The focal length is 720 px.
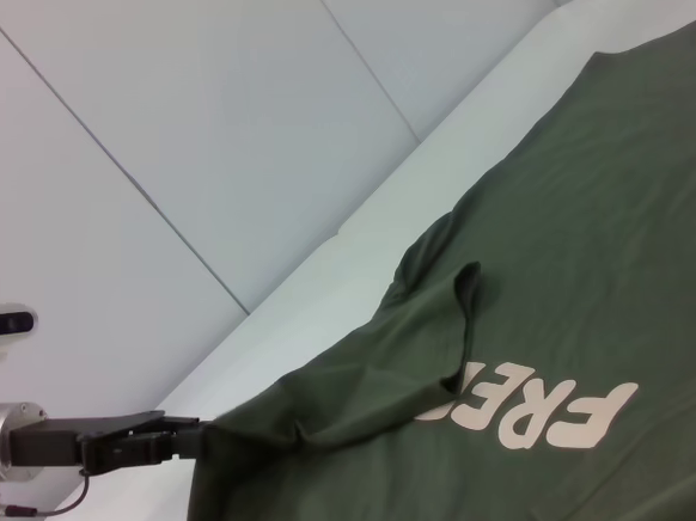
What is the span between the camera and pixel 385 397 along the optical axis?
0.505 meters

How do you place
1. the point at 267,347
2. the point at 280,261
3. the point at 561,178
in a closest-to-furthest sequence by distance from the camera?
the point at 561,178
the point at 267,347
the point at 280,261

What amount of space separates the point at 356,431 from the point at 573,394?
166mm

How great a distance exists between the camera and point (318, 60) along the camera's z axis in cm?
105.8

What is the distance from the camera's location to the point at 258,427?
533mm

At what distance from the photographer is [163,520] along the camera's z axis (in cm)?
61.6

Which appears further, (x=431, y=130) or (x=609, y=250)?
(x=431, y=130)

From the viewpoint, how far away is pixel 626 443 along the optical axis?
13.00 inches

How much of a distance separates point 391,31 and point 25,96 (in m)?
0.540

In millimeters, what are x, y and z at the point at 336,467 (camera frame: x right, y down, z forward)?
(-8, 138, 483)

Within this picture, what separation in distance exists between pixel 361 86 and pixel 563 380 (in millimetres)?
775

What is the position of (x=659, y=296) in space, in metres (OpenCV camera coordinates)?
(0.174, 0.020, 0.407)

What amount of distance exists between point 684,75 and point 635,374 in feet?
1.277

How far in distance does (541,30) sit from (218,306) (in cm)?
68.8

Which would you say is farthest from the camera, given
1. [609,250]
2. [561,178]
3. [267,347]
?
[267,347]

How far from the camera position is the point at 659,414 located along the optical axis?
0.331 metres

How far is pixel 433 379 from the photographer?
1.573ft

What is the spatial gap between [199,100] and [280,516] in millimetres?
633

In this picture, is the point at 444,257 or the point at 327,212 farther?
the point at 327,212

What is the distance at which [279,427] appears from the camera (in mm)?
538

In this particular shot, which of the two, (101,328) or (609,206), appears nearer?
(609,206)

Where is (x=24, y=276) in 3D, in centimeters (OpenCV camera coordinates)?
(-37.4, 1.9, 85.1)

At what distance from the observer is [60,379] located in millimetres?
867
